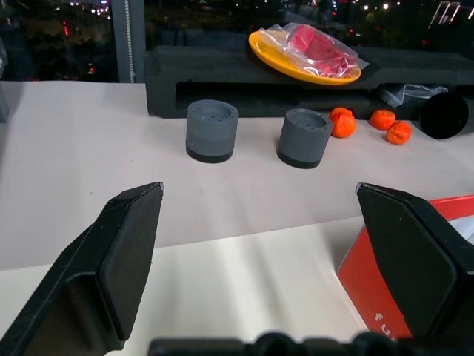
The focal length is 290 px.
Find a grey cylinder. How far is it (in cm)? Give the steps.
Location: (305, 135)
Endpoints: (281, 131), (325, 146)
Size in pixels = sqrt((325 - 281)^2 + (146 - 131)^2) = 46 px
Real size ≈ 5.8 cm
Depth = focal length * real size / size in pixels = 290 * 5.8 / 46 = 36.6 cm
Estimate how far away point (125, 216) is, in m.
0.07
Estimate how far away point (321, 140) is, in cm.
35.8
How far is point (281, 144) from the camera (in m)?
0.39
